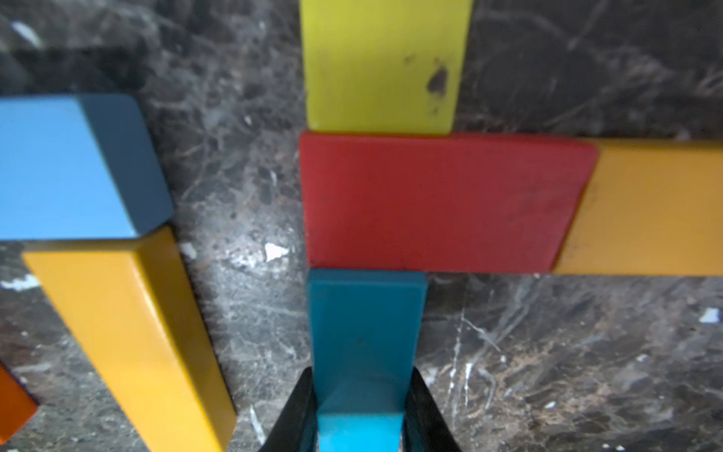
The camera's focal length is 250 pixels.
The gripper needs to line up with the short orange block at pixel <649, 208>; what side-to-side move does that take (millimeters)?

Right by 65 millimeters.

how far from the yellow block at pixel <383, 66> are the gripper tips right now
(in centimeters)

9.3 centimeters.

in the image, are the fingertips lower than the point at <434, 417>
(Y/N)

N.

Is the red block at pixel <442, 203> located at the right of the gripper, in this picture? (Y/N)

Y.

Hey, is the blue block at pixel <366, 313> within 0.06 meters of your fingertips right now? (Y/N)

Y.

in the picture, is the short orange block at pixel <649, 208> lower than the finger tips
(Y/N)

N.

